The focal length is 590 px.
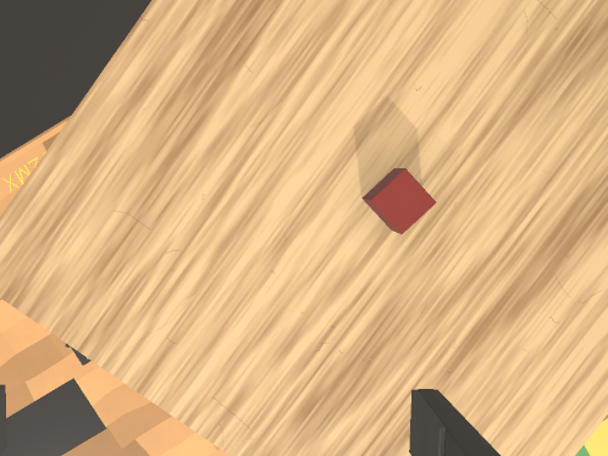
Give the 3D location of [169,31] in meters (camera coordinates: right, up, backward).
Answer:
(-0.085, 0.124, -0.365)

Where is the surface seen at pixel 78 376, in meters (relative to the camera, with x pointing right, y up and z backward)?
(-0.148, -0.097, -0.381)

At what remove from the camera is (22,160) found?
0.365m

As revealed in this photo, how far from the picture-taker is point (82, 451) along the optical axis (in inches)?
15.22

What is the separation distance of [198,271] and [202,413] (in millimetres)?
96

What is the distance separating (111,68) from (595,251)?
1.096 feet

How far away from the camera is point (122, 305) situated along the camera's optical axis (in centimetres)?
37.9

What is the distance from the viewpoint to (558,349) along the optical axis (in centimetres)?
40.8

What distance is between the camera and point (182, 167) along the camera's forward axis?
0.374 m

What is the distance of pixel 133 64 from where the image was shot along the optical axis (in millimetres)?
365

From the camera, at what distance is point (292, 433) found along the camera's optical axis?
398 mm

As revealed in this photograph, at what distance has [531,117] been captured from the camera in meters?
0.391
